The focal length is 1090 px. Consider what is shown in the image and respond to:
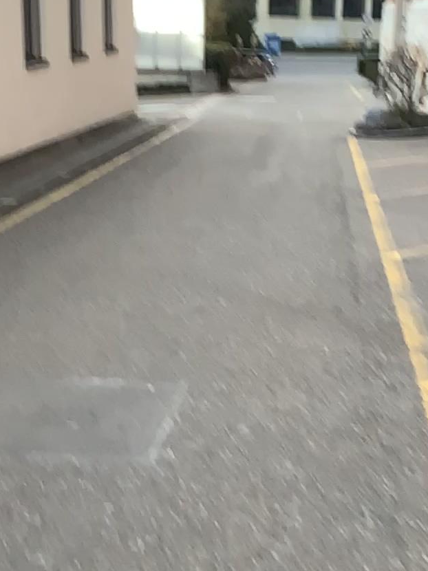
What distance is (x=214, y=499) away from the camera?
12.5 ft

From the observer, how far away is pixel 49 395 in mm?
4910

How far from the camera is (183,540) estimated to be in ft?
11.5

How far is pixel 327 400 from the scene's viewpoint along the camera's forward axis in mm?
4749

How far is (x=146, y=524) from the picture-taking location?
3624 mm

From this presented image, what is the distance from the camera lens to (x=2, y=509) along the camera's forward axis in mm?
3769
